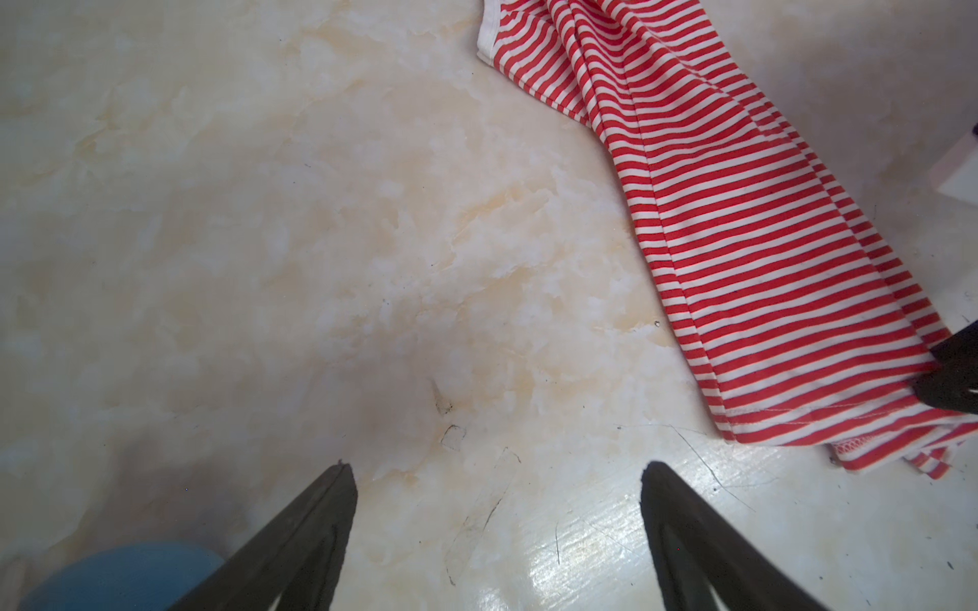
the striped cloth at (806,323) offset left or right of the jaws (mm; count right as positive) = 193
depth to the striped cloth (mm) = 209
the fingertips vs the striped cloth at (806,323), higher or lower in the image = lower
